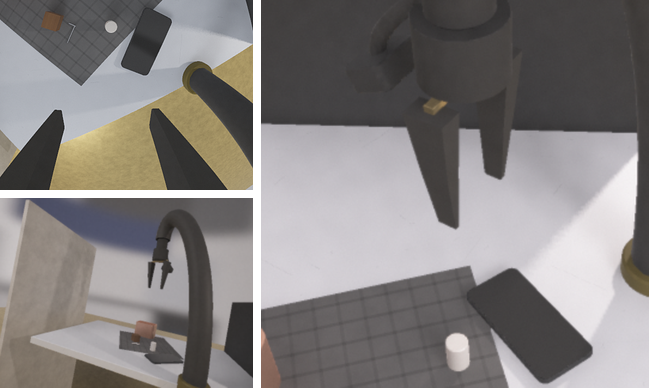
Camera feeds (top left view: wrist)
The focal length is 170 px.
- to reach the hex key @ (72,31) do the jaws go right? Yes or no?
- no
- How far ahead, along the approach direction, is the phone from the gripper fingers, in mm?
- 280 millimeters
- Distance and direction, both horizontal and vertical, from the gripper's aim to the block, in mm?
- 112 millimeters left / 59 millimeters up
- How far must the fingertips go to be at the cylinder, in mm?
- 253 millimeters
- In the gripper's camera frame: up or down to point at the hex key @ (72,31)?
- up
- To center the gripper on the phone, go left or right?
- right
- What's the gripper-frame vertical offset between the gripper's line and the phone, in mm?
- 7 millimeters up
